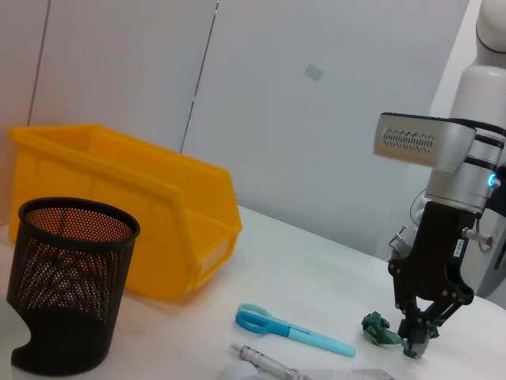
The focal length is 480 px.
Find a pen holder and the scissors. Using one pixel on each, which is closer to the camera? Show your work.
Pen holder: at (74, 243), depth ≈ 31.1 cm
Scissors: at (254, 318), depth ≈ 47.6 cm
Depths: 31.1 < 47.6
Closer: pen holder
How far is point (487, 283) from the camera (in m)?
1.896
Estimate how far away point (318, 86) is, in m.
0.829
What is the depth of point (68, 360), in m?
0.337
